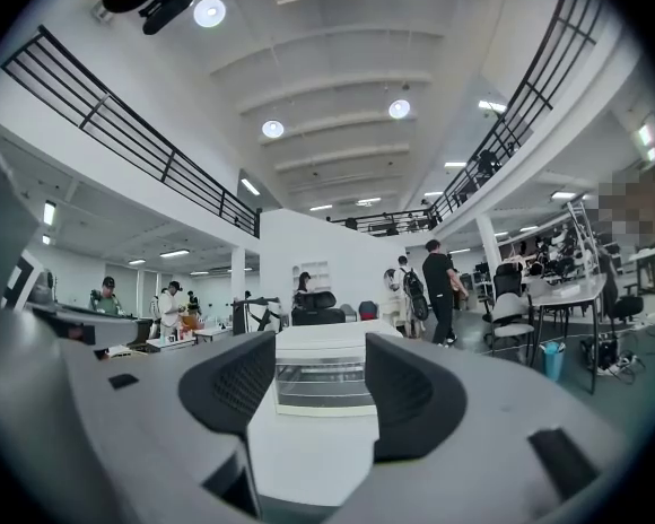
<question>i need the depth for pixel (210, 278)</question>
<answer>666.9 cm</answer>
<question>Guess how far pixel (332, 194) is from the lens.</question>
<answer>804.8 cm</answer>
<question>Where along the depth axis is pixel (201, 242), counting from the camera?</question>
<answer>387.4 cm</answer>
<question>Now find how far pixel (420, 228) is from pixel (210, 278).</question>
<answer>909.5 cm</answer>
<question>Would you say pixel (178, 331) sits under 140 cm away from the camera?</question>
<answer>no</answer>
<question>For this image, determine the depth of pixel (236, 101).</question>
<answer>324.1 cm</answer>
